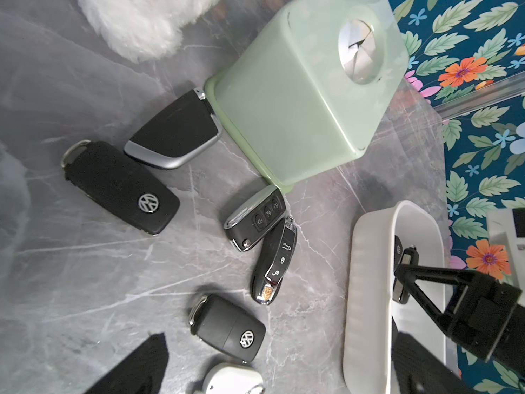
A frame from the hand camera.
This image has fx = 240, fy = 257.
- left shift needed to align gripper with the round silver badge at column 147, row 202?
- yes
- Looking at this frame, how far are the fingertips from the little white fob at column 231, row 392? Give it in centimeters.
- The little white fob at column 231, row 392 is 13.1 centimeters away.
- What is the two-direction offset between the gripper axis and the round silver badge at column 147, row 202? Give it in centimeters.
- Shift 9.3 centimeters left and 2.2 centimeters up.
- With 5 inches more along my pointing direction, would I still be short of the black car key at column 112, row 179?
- no
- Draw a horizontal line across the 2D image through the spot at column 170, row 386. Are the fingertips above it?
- Yes.
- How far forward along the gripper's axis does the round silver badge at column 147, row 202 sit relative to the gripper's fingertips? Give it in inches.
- That'd be 3.2 inches.
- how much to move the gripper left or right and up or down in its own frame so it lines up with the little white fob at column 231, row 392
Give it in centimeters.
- It's 4.2 centimeters left and 11.6 centimeters down in the gripper's frame.
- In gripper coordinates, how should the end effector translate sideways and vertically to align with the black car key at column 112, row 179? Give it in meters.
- To center the black car key at column 112, row 179 on the tool axis, the gripper moves 0.109 meters left and 0.038 meters up.
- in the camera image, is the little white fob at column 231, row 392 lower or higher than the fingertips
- The little white fob at column 231, row 392 is lower in the camera image.
